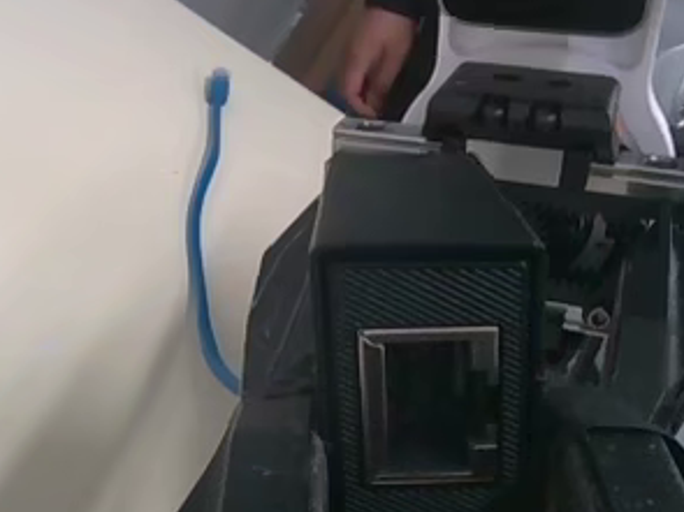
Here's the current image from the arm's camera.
### Range to point (529, 376)?
It's roughly 8 cm from the lens.

### I need to know which of point (648, 174) and point (455, 388) is farther from the camera.
Point (648, 174) is more distant.

### What distance is point (432, 133) from the camera at?
About 18 cm.

